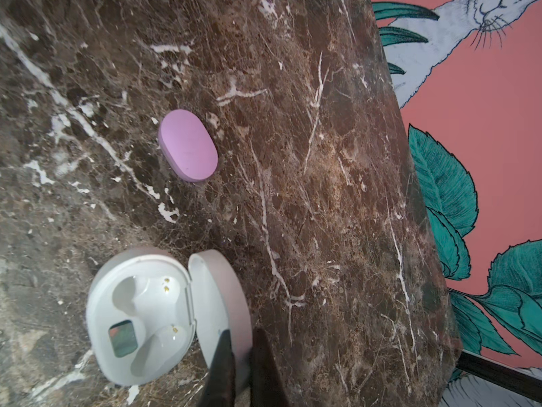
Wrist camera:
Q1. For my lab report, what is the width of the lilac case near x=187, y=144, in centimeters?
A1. approximately 4 cm

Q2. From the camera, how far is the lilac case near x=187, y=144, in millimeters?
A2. approximately 196 mm

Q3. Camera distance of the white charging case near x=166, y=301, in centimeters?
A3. approximately 10 cm

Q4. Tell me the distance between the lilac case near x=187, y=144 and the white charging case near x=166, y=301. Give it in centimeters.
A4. approximately 13 cm

